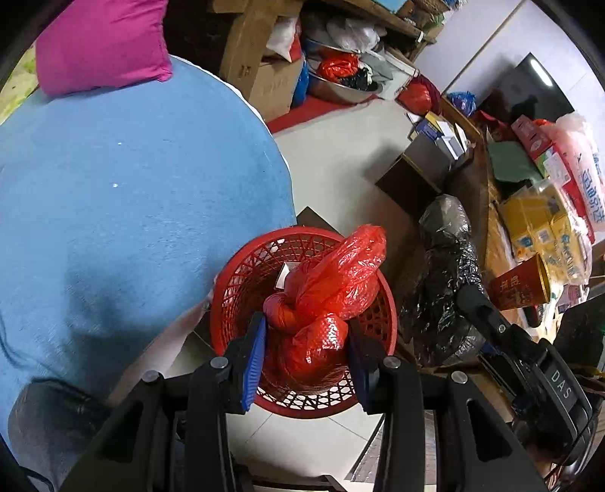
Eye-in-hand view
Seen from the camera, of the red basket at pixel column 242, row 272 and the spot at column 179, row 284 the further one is the red basket at pixel column 242, row 272.
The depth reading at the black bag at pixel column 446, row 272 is 13.6 centimetres.
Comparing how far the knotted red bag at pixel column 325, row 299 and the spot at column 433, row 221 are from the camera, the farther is the spot at column 433, row 221.
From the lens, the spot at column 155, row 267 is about 19.0 centimetres away.
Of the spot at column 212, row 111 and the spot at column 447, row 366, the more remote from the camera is the spot at column 212, row 111.
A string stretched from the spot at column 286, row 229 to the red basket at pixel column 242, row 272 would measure 7.9 centimetres.
